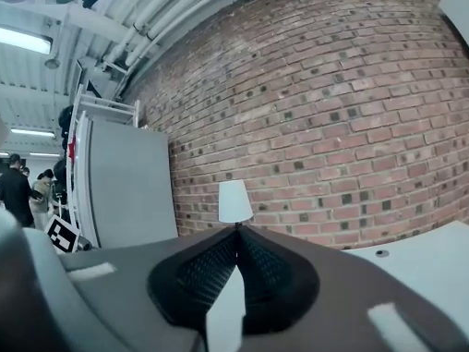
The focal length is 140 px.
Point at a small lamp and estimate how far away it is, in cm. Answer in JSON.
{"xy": [235, 211], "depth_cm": 56.8}
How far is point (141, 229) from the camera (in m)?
0.65
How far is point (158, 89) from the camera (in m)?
1.16
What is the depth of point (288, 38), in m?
0.60
